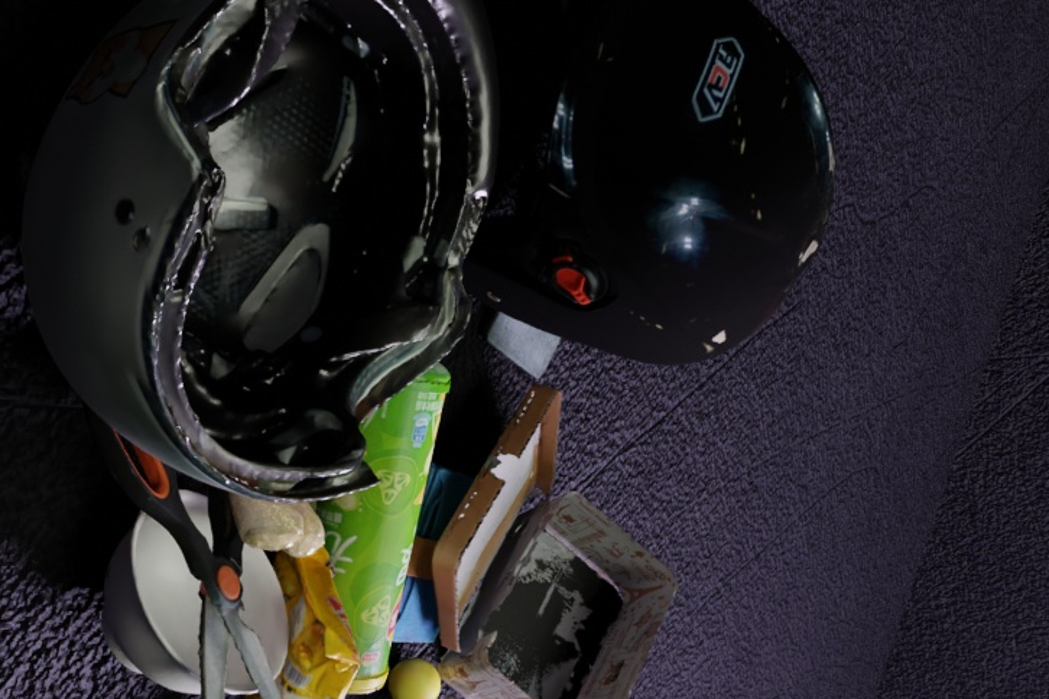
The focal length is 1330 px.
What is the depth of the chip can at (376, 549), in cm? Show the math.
Opposite edges: (434, 364), (361, 694)
True size parallel to the image plane ≈ 21.8 cm
Apparent size = √((434 − 361)² + (694 − 364)²) = 338 px
Depth = focal length × true size / apparent size = 1330 × 21.8 / 338 = 85.8 cm
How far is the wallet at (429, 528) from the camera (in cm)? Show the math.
Opposite edges: (452, 469), (414, 643)
True size parallel to the image plane ≈ 13.1 cm
Apparent size = √((452 − 414)² + (643 − 469)²) = 178 px
Depth = focal length × true size / apparent size = 1330 × 13.1 / 178 = 97.9 cm
